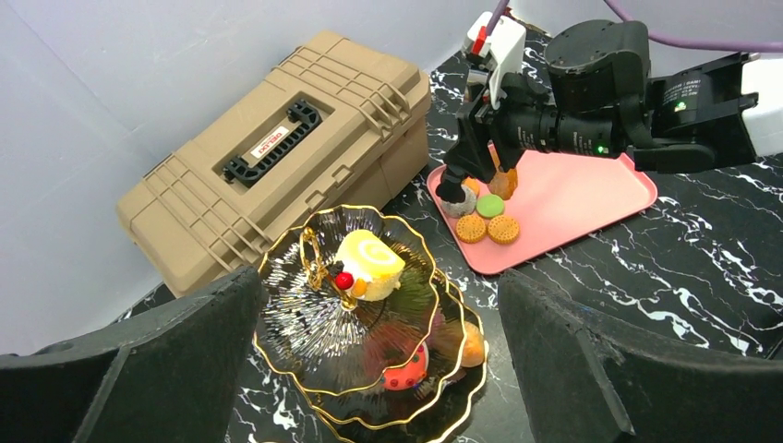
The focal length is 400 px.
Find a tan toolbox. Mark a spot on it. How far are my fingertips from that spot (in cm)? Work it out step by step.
Where the fingertips would meet: at (377, 273), depth ≈ 14.9 cm
Tan toolbox: at (314, 147), depth ≈ 50.7 cm
Forward = object depth - fingertip depth = 50.7 - 14.9 = 35.8 cm
Right of the fingertips ≈ -8.6 cm
Down from the fingertips ≈ -11.7 cm
Distance = √(forward² + right² + down²) = √(35.8² + (-8.6)² + (-11.7)²) = 38.6 cm
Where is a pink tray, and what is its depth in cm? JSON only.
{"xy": [580, 193], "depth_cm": 62.8}
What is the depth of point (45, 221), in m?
0.569
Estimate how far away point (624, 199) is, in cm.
60.5
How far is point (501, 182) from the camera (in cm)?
53.2
